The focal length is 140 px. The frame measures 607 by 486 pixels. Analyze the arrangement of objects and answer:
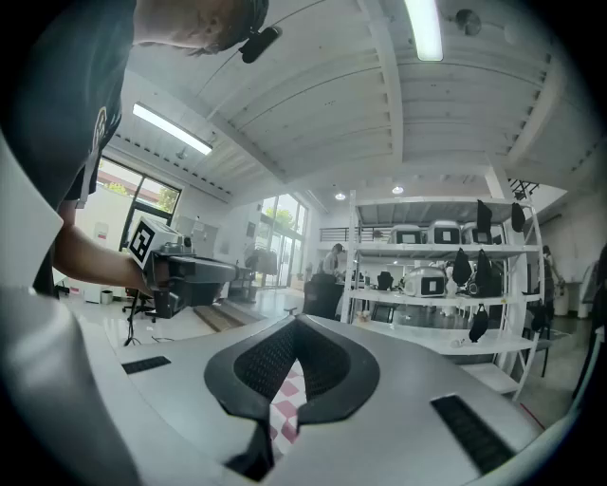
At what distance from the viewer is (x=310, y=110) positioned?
4.343 ft

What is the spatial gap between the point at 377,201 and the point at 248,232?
3.817m

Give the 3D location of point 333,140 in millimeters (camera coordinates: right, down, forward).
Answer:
(442, -1445, 1742)

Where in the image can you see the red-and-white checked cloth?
(285, 412)

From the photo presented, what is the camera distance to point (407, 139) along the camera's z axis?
4.514 ft

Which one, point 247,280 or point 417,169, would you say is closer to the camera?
point 417,169

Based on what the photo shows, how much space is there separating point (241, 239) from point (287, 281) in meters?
2.394

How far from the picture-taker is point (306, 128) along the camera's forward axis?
1.593 meters

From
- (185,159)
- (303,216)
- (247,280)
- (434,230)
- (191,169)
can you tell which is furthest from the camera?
(303,216)

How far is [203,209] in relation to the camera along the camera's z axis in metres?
3.081

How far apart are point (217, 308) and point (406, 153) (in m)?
4.231

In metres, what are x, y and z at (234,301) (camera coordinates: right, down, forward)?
(-1.594, 1.372, 3.090)

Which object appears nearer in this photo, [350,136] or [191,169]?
[350,136]

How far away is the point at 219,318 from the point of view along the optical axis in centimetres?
223.5

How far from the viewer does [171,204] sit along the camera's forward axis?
100.39 inches

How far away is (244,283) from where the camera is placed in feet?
12.949

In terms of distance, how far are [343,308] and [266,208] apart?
4.519 metres

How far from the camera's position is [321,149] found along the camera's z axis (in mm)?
1925
